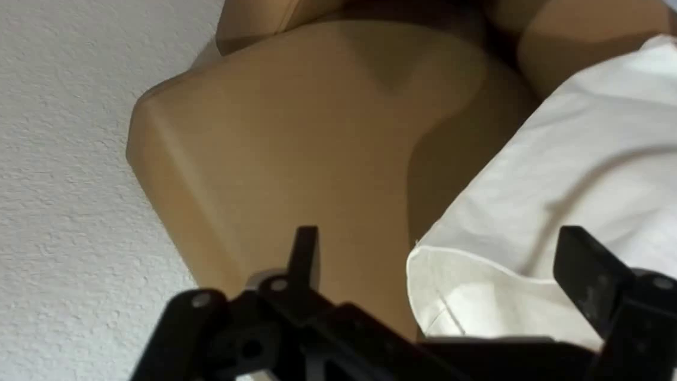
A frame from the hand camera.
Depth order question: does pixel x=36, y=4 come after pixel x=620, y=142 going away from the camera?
yes
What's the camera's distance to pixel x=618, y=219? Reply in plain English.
29.0 cm, roughly.
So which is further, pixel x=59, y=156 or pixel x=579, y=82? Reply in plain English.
Pixel x=59, y=156.
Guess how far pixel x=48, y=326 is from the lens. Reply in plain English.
Estimated at 42.7 cm.
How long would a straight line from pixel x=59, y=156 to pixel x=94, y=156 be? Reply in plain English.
3.4 cm or so.
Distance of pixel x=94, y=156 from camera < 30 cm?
no
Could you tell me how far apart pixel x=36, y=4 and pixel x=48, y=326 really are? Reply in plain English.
Straight line: 41.8 cm.
